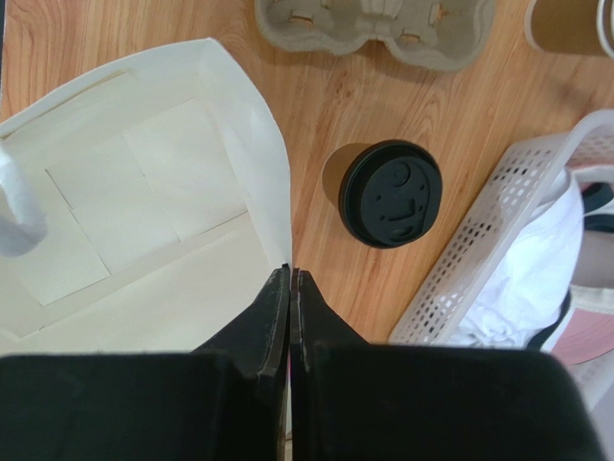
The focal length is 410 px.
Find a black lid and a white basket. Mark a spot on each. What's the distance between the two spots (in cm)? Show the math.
Black lid: at (393, 181), depth ≈ 31.7 cm
White basket: at (606, 138), depth ≈ 37.6 cm
Difference in the image plane ≈ 21.7 cm
Depth difference = 37.6 - 31.7 = 5.9 cm
Total distance = sqrt(difference in the image plane^2 + depth difference^2) = sqrt(21.7^2 + 5.9^2) = 22.5 cm
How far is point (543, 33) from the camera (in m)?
0.394
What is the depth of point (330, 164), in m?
0.379
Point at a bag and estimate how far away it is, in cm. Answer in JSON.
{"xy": [139, 159], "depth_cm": 35.1}
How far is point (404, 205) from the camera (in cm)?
32.6
